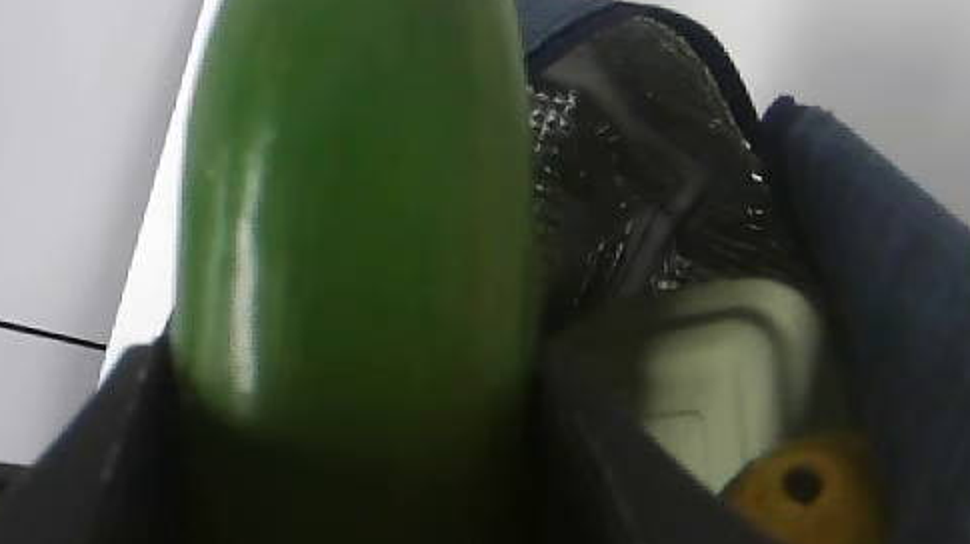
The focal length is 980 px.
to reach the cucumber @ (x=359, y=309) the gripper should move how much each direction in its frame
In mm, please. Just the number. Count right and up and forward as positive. 1, 25, -19
